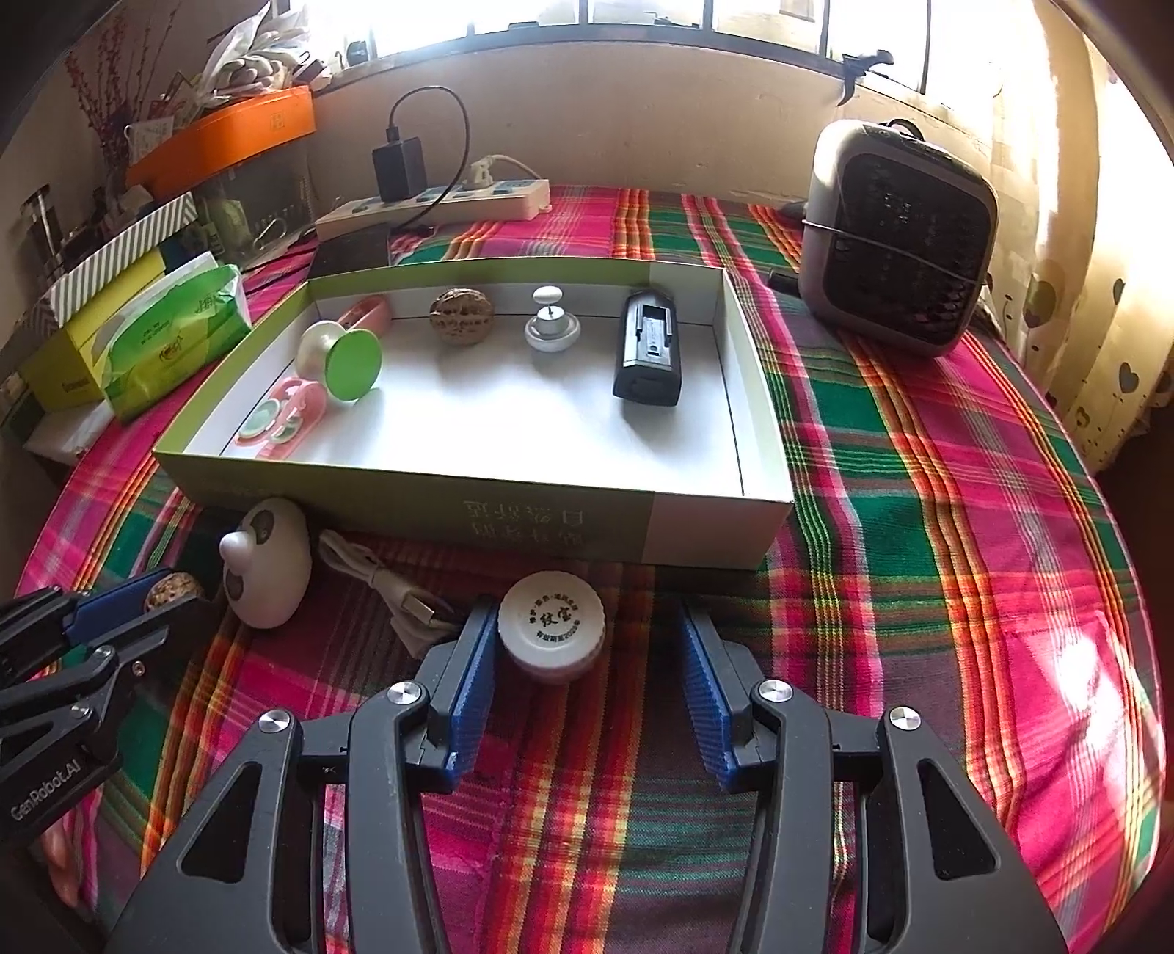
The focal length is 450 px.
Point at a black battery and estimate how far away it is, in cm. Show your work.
Pixel: (648, 357)
Edges: (620, 344), (678, 351)
Apparent span = √((678 - 620)² + (351 - 344)²) = 58 px
Actual span ≈ 2.4 cm
Depth = focal length · actual span / apparent span = 450 · 2.4 / 58 = 18.6 cm
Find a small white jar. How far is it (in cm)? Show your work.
Pixel: (552, 635)
Edges: (525, 577), (582, 671)
Apparent span = √((582 - 525)² + (671 - 577)²) = 110 px
Actual span ≈ 2.7 cm
Depth = focal length · actual span / apparent span = 450 · 2.7 / 110 = 11.0 cm
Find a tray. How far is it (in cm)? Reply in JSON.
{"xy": [705, 529], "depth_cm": 11.9}
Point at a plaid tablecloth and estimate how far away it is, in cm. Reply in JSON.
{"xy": [918, 514], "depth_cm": 14.6}
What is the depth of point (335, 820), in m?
0.086
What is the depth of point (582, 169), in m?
0.443
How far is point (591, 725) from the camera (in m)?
0.108
